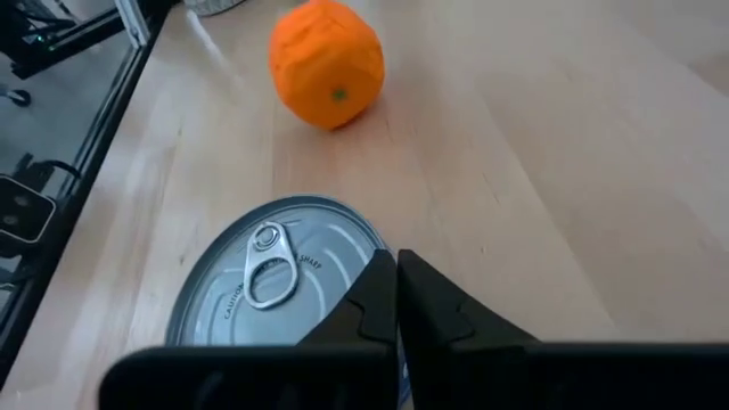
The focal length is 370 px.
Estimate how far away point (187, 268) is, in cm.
22.8
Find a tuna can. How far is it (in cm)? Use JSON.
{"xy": [275, 273], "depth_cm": 13.3}
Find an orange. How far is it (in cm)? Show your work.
Position in the image: (325, 50)
Edges: (279, 95), (372, 28)
Size in the image = √((372 - 279)² + (95 - 28)²) = 115 px
Actual size ≈ 6.7 cm
Distance = focal length · actual size / size in the image = 370 · 6.7 / 115 = 21.6 cm
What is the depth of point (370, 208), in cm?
20.4
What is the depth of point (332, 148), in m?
0.24
